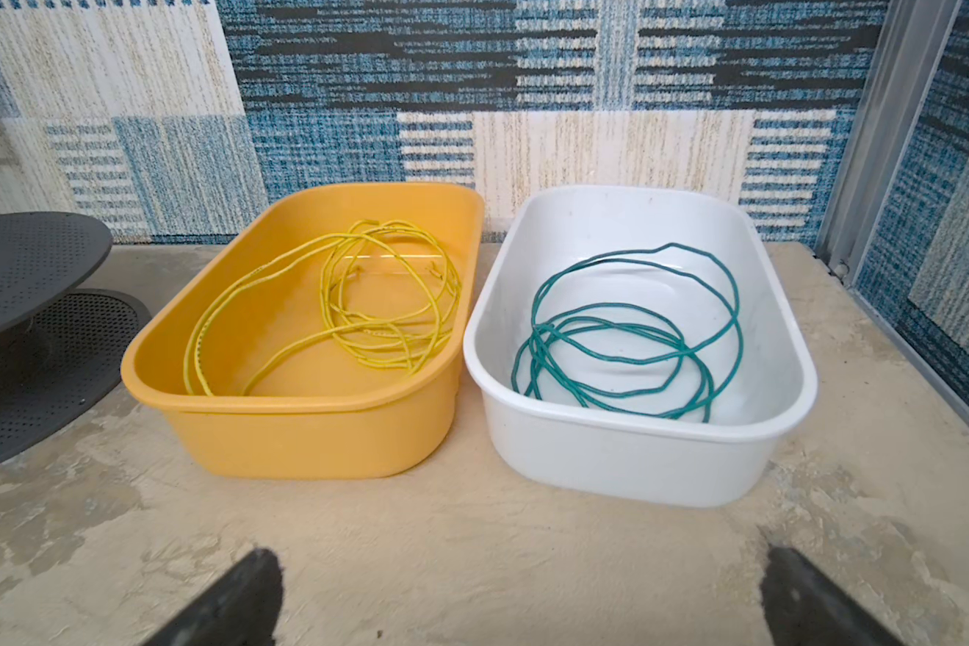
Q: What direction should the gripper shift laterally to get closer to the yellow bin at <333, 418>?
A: left
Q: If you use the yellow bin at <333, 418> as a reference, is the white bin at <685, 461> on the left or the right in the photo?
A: right
